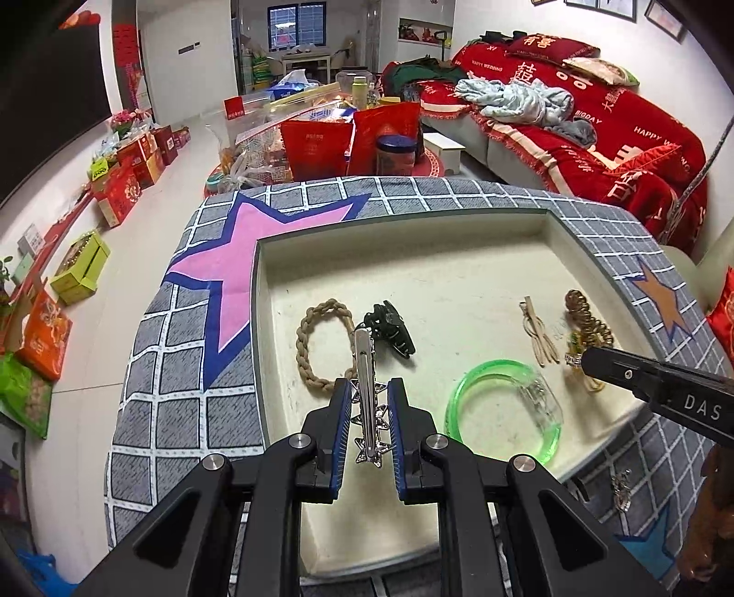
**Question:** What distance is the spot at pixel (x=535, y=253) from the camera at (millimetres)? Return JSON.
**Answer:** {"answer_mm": 247}

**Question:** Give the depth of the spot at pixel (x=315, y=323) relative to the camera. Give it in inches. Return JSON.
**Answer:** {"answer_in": 7.5}

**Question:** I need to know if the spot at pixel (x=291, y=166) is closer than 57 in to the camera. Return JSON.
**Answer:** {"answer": true}

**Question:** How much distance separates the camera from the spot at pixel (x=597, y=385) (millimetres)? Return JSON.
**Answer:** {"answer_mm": 160}

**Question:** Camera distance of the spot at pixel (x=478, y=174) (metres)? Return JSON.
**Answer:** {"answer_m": 1.501}

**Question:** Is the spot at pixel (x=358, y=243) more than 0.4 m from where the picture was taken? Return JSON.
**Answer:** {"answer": false}

